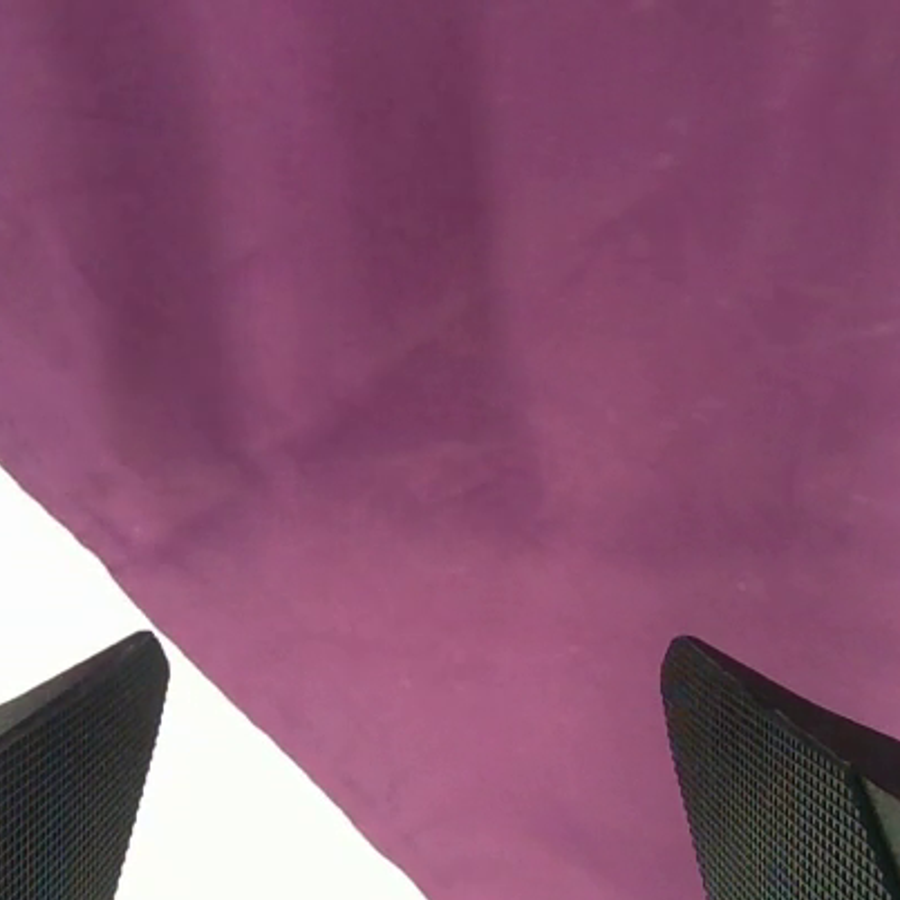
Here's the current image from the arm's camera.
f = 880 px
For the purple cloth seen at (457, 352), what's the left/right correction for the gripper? right: 0.3 inches
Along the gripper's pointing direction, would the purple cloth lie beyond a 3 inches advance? no
